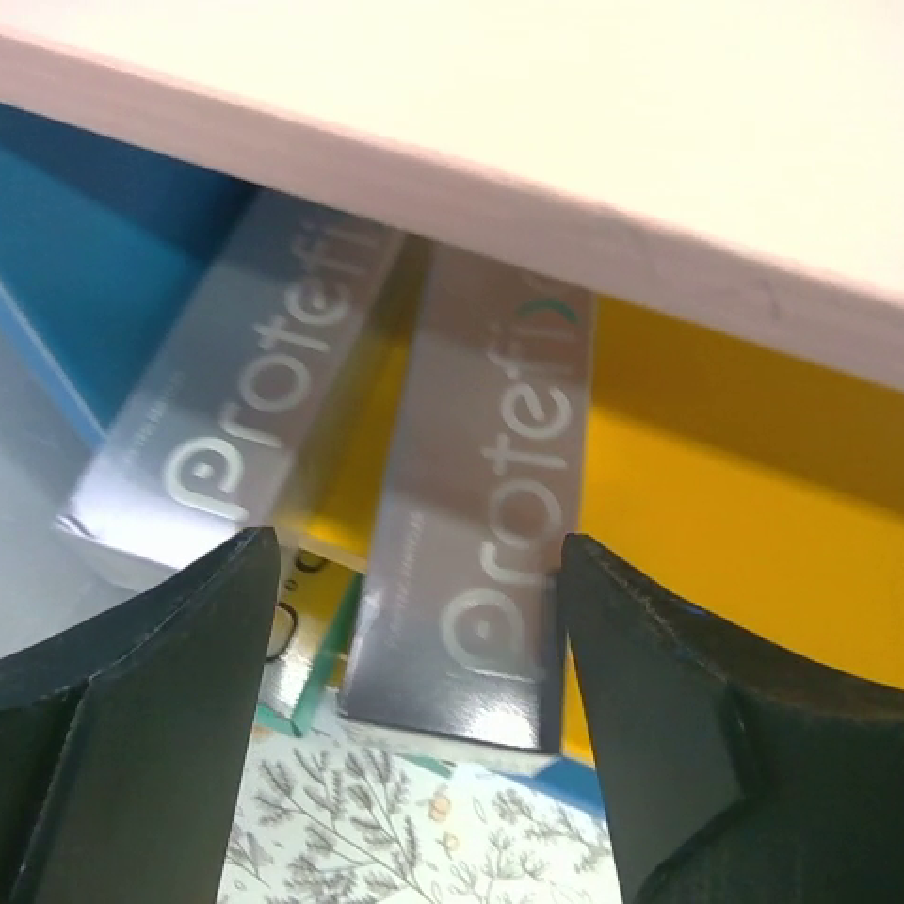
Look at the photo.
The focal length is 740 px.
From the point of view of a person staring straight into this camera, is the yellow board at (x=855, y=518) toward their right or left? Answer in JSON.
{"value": "left"}
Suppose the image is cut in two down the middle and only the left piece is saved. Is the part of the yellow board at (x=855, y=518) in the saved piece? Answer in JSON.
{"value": "no"}
